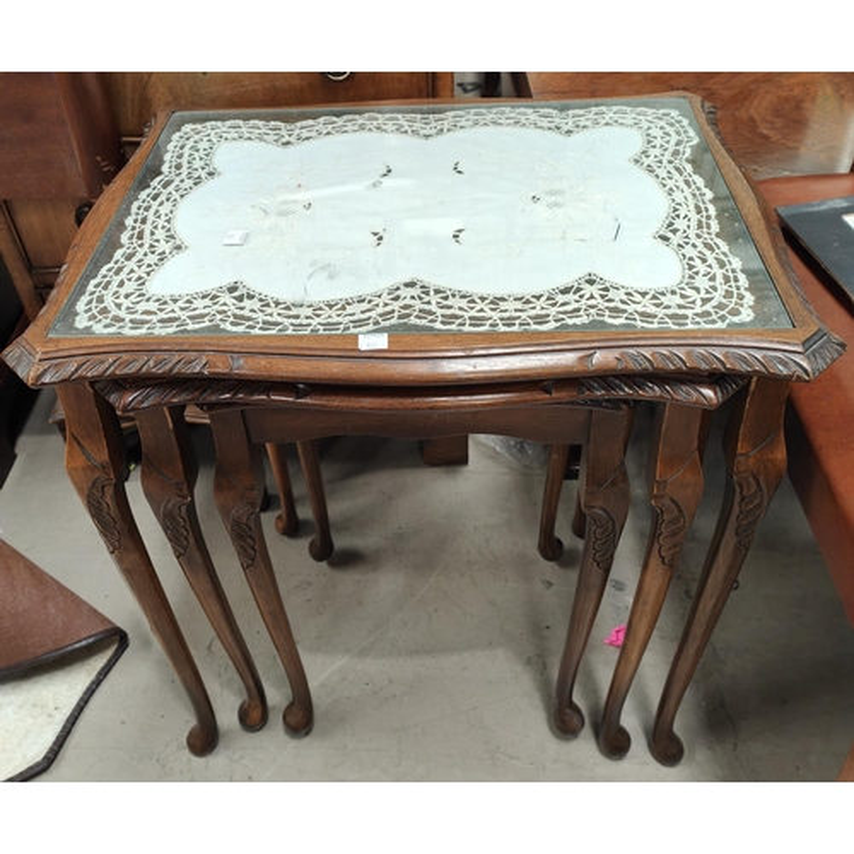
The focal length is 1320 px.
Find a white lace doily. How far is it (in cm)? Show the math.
Position in the image: (422, 229)
Opposite edges: (120, 239), (714, 219)
Size in the image = √((714 - 120)² + (239 - 219)²) = 594 px
Actual size ≈ 45.0 cm
Distance from the camera = focal length × actual size / size in the image = 1320 × 45.0 / 594 = 100.0 cm
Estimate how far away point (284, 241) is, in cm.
99.2
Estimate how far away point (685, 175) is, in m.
1.05
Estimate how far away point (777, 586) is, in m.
1.38
